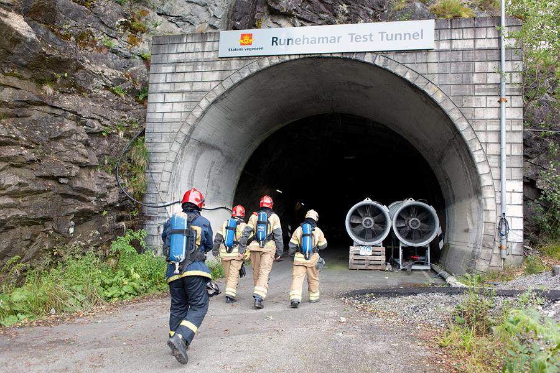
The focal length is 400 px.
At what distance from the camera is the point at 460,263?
9336 mm

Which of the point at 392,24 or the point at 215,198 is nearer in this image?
the point at 392,24

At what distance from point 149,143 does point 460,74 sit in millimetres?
7546

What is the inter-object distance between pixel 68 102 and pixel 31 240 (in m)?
3.14

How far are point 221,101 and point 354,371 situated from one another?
25.2 ft

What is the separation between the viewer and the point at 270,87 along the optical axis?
34.7 ft

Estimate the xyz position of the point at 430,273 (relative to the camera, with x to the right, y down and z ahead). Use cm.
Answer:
(403, 234, 1073)

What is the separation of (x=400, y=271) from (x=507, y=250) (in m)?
3.43

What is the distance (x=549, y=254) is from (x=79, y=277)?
9734 millimetres

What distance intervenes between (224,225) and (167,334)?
2.40 m

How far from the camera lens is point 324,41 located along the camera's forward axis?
938 cm

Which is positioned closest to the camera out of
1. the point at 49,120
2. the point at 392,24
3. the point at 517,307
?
the point at 517,307

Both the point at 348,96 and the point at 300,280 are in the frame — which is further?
the point at 348,96

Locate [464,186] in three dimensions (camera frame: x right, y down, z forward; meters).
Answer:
(4.48, -0.01, 9.72)

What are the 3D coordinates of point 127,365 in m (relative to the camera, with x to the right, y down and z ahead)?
(-1.48, 1.74, 3.89)

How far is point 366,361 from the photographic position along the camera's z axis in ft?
13.0

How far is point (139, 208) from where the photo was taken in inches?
382

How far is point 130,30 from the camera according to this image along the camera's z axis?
1098 centimetres

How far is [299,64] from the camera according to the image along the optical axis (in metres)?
9.82

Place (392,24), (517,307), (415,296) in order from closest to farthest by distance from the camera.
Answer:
(517,307), (415,296), (392,24)

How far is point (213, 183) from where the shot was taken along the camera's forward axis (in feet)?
36.8

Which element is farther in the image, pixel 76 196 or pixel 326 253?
pixel 326 253

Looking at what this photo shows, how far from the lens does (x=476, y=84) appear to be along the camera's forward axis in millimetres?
8938
